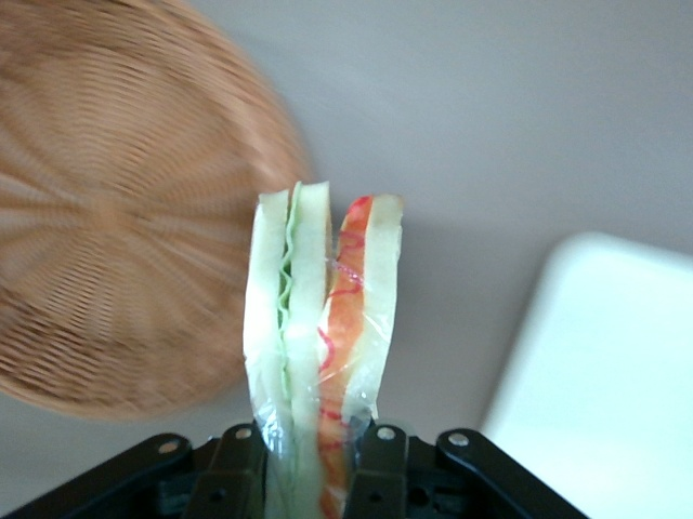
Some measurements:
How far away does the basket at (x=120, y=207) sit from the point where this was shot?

30.9 cm

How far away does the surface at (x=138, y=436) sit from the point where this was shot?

36.9 cm

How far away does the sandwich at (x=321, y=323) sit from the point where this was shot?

11.8 cm

